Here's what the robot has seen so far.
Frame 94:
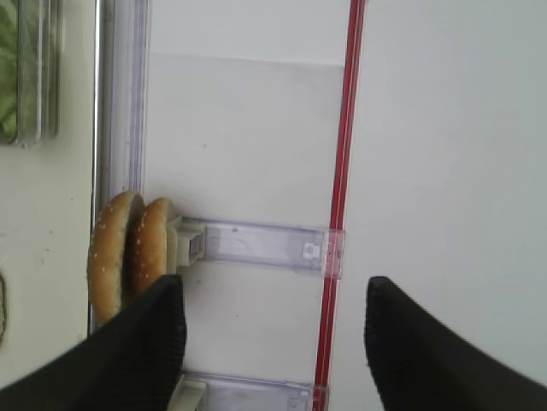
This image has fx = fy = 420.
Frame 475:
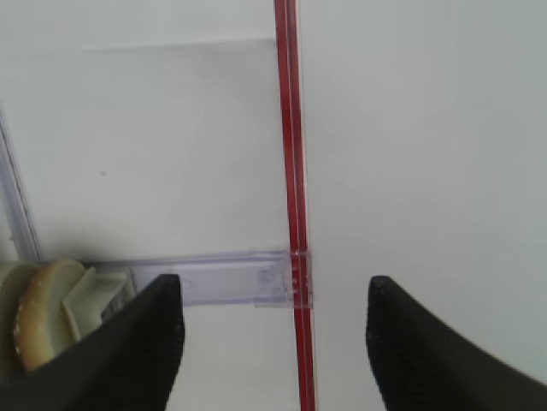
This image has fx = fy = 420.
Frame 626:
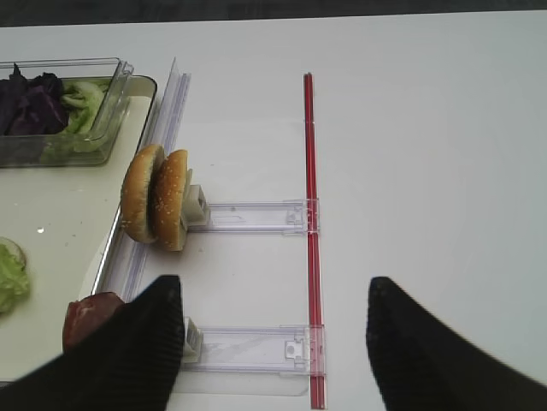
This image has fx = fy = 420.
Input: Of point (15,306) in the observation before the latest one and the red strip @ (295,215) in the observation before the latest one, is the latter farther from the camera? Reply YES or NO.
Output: YES.
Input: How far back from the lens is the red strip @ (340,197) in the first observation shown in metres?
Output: The red strip @ (340,197) in the first observation shown sits 0.326 meters from the camera.
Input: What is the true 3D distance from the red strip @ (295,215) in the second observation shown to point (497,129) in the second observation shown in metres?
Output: As the crow flies, the red strip @ (295,215) in the second observation shown to point (497,129) in the second observation shown is 0.119 meters.
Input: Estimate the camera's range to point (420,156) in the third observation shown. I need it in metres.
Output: Seen from the camera, point (420,156) in the third observation shown lies at a depth of 0.457 meters.
